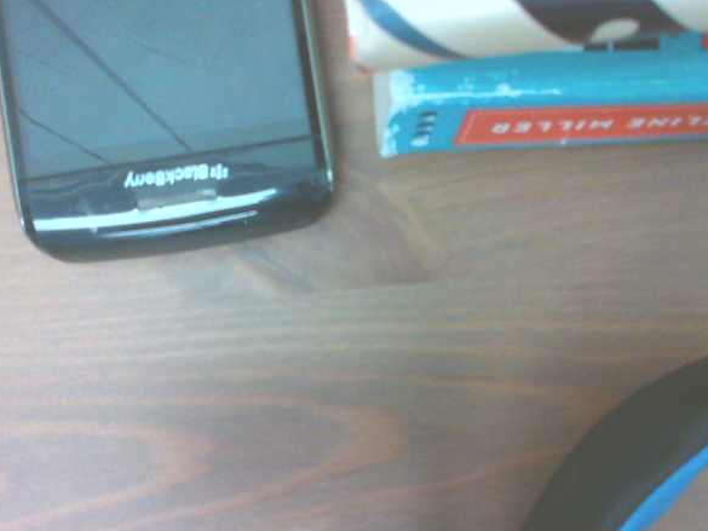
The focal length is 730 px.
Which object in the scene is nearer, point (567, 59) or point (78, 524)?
point (567, 59)

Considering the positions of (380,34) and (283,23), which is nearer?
(380,34)

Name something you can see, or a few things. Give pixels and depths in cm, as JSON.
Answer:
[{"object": "books", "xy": [544, 87], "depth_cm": 12.1}, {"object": "black-and-blue headband", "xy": [642, 475], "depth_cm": 12.3}, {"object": "black phone", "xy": [157, 99], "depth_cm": 13.6}]

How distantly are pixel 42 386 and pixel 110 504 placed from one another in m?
0.027

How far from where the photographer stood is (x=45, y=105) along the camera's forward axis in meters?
0.135

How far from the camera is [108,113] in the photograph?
13.5cm

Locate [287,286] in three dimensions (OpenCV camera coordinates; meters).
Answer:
(-0.014, 0.004, 0.150)

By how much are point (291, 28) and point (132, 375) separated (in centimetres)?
7.5

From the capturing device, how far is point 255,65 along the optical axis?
5.43 inches

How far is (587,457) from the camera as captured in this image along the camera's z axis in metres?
0.139

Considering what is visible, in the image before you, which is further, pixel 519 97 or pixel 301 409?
pixel 301 409

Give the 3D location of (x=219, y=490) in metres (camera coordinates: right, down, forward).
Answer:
(-0.027, 0.045, 0.149)

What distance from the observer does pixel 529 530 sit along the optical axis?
5.71 inches

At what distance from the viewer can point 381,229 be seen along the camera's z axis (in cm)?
15.1

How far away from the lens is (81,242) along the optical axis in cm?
13.5

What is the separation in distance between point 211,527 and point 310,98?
0.287 feet

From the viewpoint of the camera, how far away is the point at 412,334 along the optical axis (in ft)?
0.494

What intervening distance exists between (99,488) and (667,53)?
132mm
